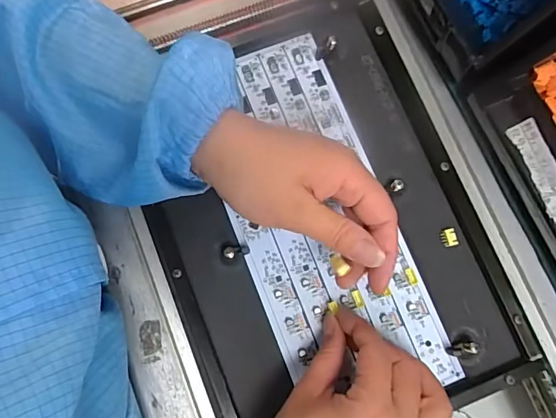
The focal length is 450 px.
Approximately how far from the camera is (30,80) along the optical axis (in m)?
0.262

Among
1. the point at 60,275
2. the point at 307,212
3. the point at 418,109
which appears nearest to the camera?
the point at 60,275

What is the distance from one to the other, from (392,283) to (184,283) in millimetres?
159

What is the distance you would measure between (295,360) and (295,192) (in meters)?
0.143

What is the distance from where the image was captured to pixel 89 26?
0.272 m

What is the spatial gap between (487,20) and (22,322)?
0.366 metres

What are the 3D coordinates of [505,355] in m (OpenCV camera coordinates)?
(0.167, 0.108, 0.332)

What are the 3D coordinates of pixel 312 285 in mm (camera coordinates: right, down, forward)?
(26, 58, 344)

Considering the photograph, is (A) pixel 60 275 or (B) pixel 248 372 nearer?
(A) pixel 60 275

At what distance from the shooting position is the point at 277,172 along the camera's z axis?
0.250m

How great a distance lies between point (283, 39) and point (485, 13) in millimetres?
159

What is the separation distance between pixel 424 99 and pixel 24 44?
0.289 meters

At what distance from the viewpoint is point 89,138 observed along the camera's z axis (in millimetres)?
279

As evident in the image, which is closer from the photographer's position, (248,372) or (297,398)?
(297,398)

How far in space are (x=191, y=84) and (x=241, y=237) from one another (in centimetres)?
14.3

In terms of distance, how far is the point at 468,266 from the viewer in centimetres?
34.6

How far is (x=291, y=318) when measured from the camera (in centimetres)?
33.9

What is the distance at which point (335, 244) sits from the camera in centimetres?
26.4

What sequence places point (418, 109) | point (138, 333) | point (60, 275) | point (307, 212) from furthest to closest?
point (418, 109) > point (138, 333) > point (307, 212) > point (60, 275)

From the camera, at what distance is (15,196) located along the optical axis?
0.216m

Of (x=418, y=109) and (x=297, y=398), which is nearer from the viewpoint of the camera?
(x=297, y=398)

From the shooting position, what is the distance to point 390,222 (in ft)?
0.878

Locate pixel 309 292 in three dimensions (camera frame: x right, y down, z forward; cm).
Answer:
(2.4, 6.4, 34.2)
